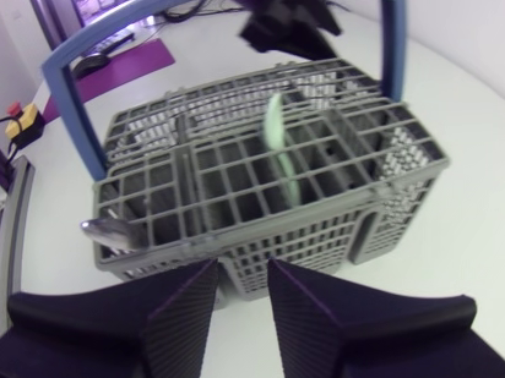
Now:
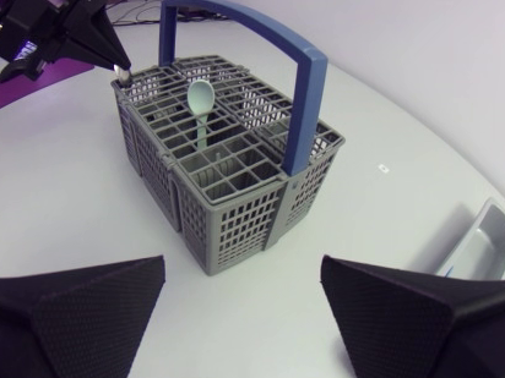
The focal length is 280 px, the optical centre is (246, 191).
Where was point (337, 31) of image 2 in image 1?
[448, 18]
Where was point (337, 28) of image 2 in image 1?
[448, 15]
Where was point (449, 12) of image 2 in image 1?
out of view
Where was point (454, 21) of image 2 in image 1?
out of view
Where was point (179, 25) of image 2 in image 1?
hidden
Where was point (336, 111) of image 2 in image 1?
[461, 120]
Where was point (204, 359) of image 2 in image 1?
out of view
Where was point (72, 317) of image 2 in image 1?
on the gripper
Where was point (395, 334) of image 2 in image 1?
on the gripper
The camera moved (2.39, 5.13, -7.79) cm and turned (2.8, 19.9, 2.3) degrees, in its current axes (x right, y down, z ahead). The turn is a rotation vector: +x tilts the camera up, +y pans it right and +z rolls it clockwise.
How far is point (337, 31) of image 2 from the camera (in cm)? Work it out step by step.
Match in image 1: (448, 18)
Lens distortion: too large to triangulate
Depth ≈ 63.0 cm
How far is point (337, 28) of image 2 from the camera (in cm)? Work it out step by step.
Match in image 1: (448, 15)
Lens distortion: too large to triangulate
Depth ≈ 62.6 cm
